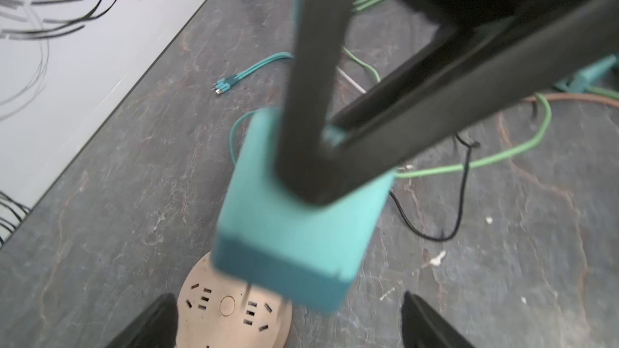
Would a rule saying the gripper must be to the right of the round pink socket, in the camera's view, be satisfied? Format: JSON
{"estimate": "yes"}
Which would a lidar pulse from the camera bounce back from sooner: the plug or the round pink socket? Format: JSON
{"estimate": "the plug"}
